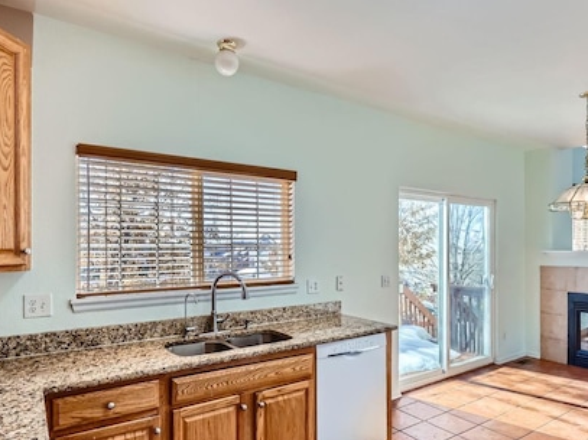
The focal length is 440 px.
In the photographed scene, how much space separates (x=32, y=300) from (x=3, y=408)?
0.81 m

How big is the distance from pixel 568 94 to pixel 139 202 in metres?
3.15

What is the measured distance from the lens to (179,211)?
2669 millimetres

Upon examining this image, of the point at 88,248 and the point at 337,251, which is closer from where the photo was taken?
the point at 88,248

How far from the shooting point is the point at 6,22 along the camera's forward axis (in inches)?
86.0

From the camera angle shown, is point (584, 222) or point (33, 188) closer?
point (33, 188)

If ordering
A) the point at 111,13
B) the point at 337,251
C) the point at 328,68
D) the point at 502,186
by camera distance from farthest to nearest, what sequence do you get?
the point at 502,186 > the point at 337,251 > the point at 328,68 > the point at 111,13

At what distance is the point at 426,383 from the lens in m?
4.17

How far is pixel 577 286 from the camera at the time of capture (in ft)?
15.8

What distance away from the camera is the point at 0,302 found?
83.7 inches

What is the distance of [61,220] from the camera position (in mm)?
2299

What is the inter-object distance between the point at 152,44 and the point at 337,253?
191 cm

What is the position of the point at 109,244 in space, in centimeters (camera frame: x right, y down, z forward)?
(-102, 14, 242)

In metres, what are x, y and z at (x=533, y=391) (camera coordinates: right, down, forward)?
(2.25, 1.61, 3.97)

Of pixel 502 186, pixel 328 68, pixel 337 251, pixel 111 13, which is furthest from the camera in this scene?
pixel 502 186

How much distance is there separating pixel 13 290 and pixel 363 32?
222 cm

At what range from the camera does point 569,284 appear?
4.87 metres

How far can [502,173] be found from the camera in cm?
495

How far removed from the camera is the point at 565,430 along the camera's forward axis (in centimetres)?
314

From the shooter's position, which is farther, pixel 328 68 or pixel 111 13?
pixel 328 68

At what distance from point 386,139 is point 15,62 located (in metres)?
2.76

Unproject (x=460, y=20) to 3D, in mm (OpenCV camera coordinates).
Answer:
(841, -1002, 2222)

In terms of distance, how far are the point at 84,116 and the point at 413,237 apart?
9.81 ft
